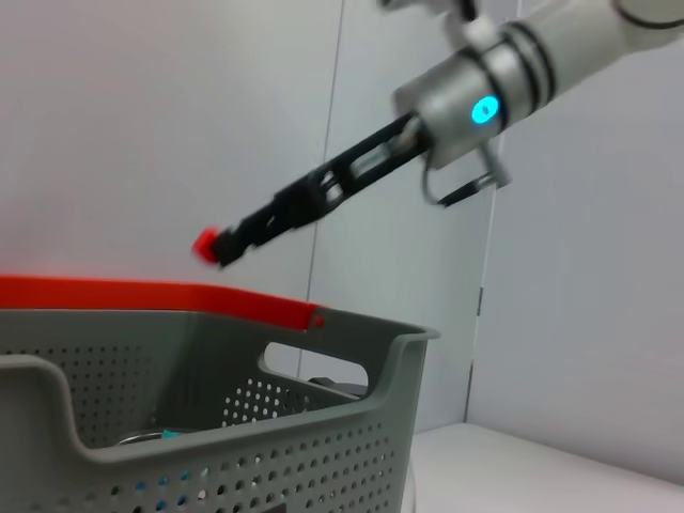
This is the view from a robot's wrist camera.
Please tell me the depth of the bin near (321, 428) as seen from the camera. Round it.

around 0.33 meters

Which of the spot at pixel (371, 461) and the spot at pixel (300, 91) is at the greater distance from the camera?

the spot at pixel (300, 91)

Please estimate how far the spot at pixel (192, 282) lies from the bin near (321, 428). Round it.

around 0.28 meters

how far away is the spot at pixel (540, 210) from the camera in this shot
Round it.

around 0.95 meters

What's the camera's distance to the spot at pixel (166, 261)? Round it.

around 0.56 meters

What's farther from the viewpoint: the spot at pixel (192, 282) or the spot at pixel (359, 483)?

the spot at pixel (192, 282)

